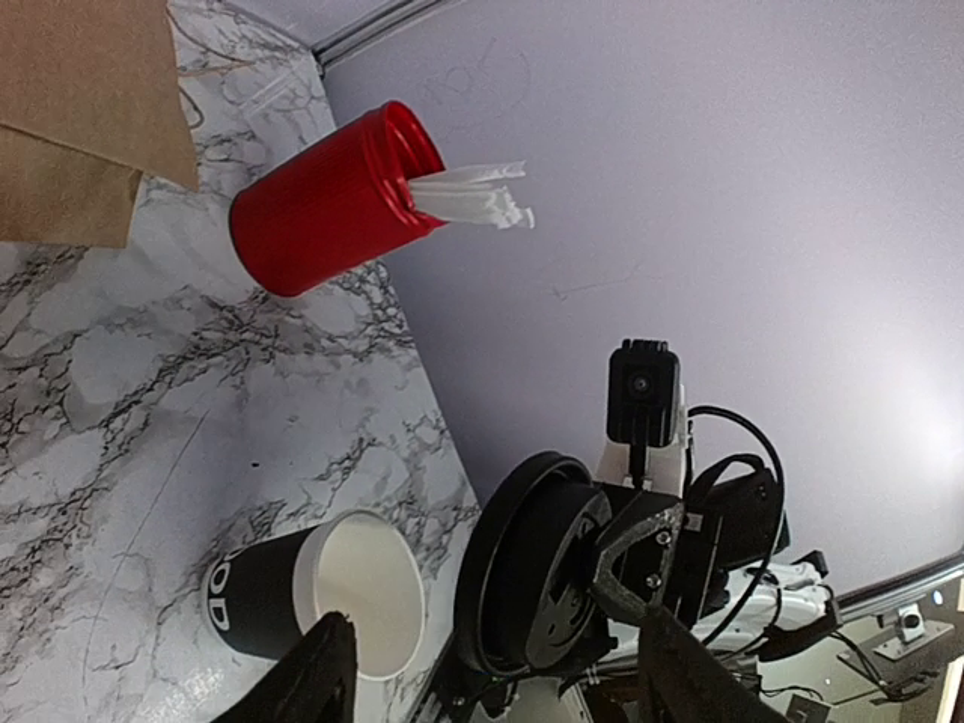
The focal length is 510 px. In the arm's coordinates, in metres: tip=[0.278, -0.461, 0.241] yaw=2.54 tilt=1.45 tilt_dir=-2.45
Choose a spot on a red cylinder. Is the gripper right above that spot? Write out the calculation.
Red cylinder: at (333, 210)
Spot straight below the gripper: (56, 635)
Error right in the picture ≈ -0.014 m (measured in the arm's xy plane; from this camera angle, the point appears right of the landing spot)
Error up in the picture ≈ 0.290 m
Picture right, in the arm's axes = (cos(yaw), sin(yaw)) = (cos(2.54), sin(2.54)) = (-0.824, 0.566)
Picture up, in the arm's axes = (-sin(yaw), cos(yaw)) = (-0.566, -0.824)
Move = error right · picture right + error up · picture up = -0.014 · (-0.824, 0.566) + 0.290 · (-0.566, -0.824) = (-0.153, -0.247) m
Goal = tip + move = (0.278, -0.461) + (-0.153, -0.247) = (0.125, -0.708) m
Length of the move = √((-0.153)² + (-0.247)²) = 0.291 m
Lined up (within 0.02 m)? 0.291 ≥ 0.02, so no
